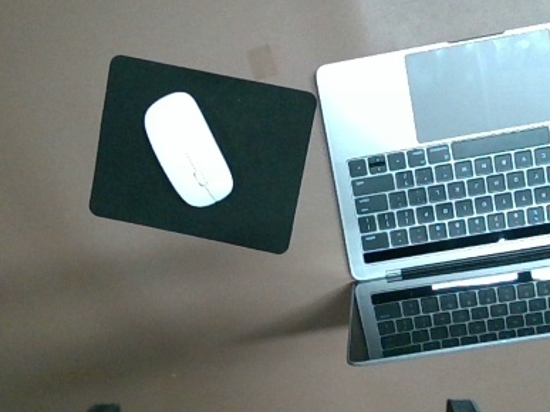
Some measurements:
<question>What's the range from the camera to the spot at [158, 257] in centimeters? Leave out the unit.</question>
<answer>57.2</answer>
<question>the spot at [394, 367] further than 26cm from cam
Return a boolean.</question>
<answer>True</answer>
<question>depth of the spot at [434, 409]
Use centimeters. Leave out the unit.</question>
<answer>55.3</answer>
